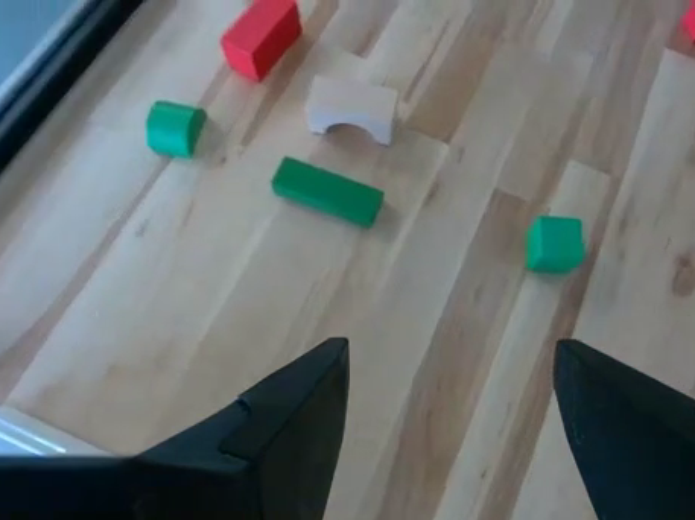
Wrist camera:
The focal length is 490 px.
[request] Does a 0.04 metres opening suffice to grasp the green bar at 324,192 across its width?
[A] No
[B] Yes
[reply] B
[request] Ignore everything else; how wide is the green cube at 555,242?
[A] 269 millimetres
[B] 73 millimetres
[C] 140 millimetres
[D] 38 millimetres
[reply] D
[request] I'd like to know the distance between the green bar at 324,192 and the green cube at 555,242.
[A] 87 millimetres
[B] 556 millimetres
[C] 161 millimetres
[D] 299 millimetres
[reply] C
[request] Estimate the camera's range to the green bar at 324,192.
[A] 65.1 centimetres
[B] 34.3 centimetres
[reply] B
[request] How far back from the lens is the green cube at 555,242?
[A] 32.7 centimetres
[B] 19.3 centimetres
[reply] A
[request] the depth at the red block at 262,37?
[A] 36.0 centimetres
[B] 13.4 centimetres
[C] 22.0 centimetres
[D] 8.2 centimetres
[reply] A
